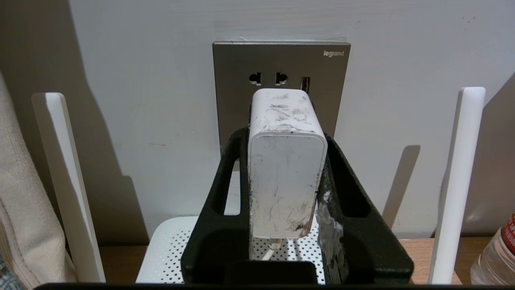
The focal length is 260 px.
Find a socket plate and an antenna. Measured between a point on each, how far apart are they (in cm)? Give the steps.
Socket plate: pixel (237, 80), depth: about 17.0 cm
Antenna: pixel (66, 181), depth: about 13.8 cm
Gap in the image plane: about 10.9 cm
Depth gap = 17.0 - 13.8 = 3.2 cm
Distance = sqrt(gap in the image plane^2 + depth gap^2) = sqrt(10.9^2 + 3.2^2) = 11.4 cm
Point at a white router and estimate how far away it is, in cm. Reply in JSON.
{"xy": [172, 249], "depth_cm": 21.0}
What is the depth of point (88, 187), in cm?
21.9
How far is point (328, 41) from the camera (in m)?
0.165
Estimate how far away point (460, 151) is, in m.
0.139
